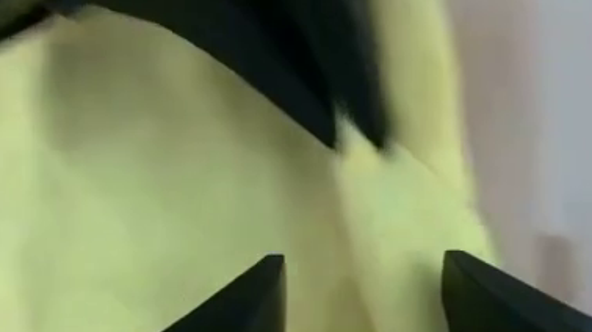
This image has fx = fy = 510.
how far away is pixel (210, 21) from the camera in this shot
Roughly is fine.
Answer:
Roughly 114 millimeters from the viewpoint.
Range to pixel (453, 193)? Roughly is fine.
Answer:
131 millimeters, roughly.
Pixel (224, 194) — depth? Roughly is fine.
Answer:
Close to 153 millimeters.
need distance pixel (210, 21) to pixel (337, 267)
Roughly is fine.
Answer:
Estimated: 72 millimeters.
